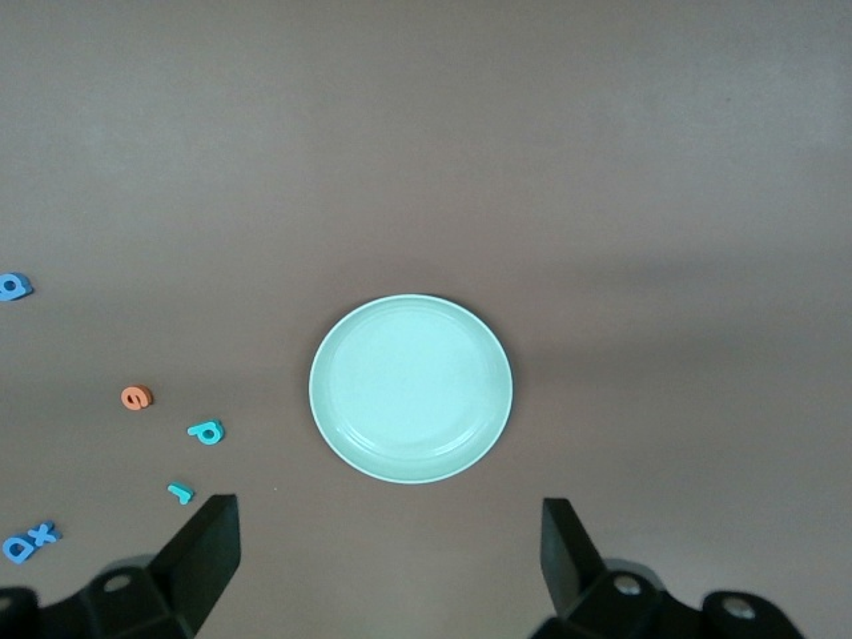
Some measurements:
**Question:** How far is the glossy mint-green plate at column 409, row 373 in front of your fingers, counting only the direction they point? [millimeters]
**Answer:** 355 millimeters more.

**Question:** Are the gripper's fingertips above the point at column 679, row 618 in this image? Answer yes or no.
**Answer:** Yes.

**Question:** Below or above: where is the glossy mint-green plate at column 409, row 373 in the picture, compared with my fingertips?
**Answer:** In the picture, the glossy mint-green plate at column 409, row 373 is above the fingertips.

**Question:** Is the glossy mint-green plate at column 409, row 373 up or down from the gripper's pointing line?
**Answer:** Go down.

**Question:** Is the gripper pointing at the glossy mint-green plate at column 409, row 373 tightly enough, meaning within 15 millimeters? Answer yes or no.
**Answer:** no

